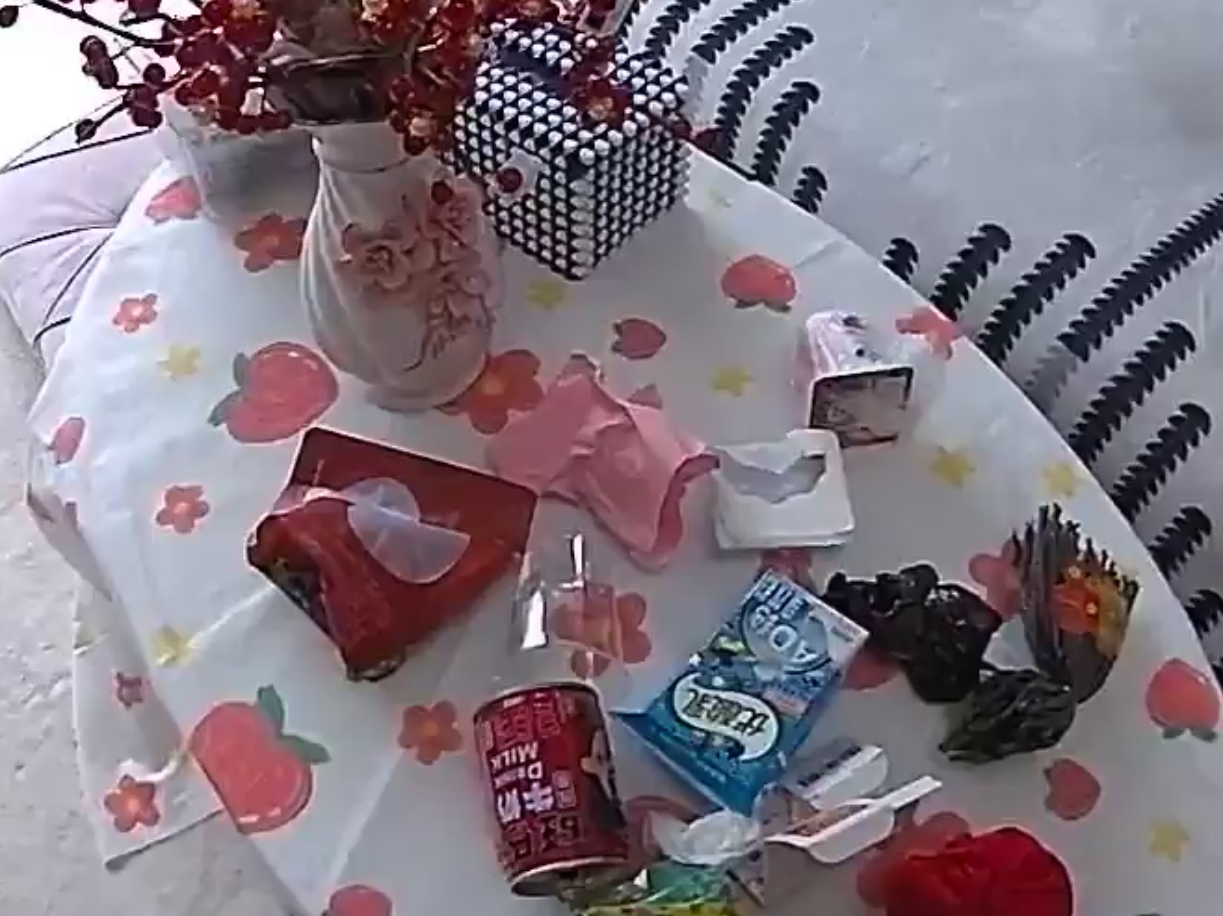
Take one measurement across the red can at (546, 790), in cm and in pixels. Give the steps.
Real size ≈ 5.9 cm
Endpoints: (488, 802), (612, 777)
Size in pixels = sqrt((612 - 488)^2 + (802 - 777)^2) = 126 px
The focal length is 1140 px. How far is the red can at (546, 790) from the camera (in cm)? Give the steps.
Distance = focal length * real size / size in pixels = 1140 * 5.9 / 126 = 53.4 cm
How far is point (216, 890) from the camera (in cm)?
95.0
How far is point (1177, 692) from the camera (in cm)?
61.3
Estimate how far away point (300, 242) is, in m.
0.748
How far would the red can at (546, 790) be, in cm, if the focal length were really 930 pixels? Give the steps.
Distance = focal length * real size / size in pixels = 930 * 5.9 / 126 = 43.5 cm
